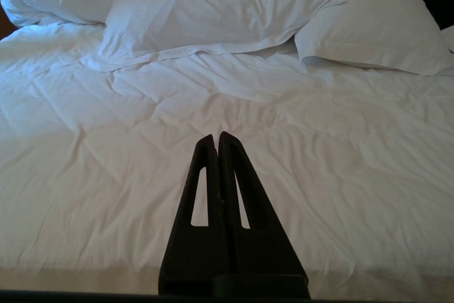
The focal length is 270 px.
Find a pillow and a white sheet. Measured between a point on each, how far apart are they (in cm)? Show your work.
Pillow: at (365, 33), depth: about 73.7 cm
White sheet: at (60, 140), depth: about 59.1 cm
Offset in the image plane: about 81.5 cm
Depth offset = 73.7 - 59.1 = 14.6 cm
Distance = sqrt(offset in the image plane^2 + depth offset^2) = sqrt(81.5^2 + 14.6^2) = 82.8 cm
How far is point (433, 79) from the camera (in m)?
0.74
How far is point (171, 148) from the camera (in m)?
0.56
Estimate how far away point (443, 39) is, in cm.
78.0
